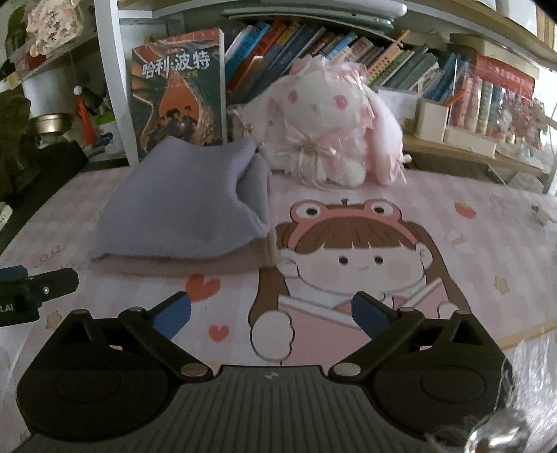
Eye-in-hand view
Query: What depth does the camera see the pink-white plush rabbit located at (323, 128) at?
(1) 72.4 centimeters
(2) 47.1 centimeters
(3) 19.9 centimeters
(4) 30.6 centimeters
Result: 4
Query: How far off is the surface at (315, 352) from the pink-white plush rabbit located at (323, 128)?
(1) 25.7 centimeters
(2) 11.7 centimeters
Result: 1
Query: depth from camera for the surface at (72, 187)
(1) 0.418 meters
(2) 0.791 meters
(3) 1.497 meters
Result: 1
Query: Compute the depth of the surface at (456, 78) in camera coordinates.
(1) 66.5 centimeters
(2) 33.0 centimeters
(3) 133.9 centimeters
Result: 2
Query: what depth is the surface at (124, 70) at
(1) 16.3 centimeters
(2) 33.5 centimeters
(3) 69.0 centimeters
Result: 2
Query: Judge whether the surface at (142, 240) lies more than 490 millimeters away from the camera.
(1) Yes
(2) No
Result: 2
